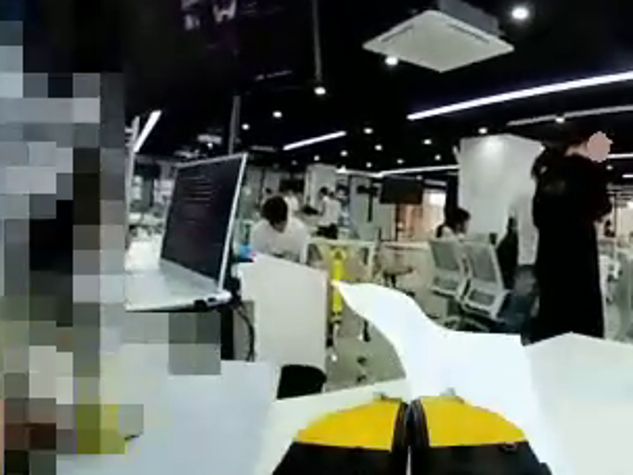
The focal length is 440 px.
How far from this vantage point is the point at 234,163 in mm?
783

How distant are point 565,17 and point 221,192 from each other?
345.0cm

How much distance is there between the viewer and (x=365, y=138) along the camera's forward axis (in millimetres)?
5555

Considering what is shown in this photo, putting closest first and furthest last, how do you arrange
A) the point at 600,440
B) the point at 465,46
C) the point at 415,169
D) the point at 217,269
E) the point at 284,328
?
the point at 600,440 → the point at 217,269 → the point at 284,328 → the point at 465,46 → the point at 415,169

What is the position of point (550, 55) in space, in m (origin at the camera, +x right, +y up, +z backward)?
(2.218, 1.774, -3.528)

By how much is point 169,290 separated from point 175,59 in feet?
1.534

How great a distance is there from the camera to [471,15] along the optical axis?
2.838 metres

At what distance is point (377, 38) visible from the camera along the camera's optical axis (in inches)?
127.14

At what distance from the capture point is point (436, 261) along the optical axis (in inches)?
148.12

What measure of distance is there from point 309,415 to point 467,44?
3.271 m

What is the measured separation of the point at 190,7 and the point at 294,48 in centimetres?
29.5

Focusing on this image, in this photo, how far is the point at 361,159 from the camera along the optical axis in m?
5.556

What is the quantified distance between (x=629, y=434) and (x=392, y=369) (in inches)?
96.67

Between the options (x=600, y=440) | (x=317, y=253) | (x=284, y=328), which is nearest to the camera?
(x=600, y=440)

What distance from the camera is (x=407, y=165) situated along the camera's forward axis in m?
5.545

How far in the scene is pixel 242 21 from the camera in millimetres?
722

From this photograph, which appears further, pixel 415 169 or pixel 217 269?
pixel 415 169

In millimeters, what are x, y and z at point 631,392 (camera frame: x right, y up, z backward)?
(538, -295, -593)

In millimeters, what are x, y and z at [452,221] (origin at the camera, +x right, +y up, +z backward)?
(1209, 134, -3763)

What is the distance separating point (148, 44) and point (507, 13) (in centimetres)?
318.2

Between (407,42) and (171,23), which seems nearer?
(171,23)

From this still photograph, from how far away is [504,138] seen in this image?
18.270 ft

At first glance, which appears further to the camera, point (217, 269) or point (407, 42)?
point (407, 42)
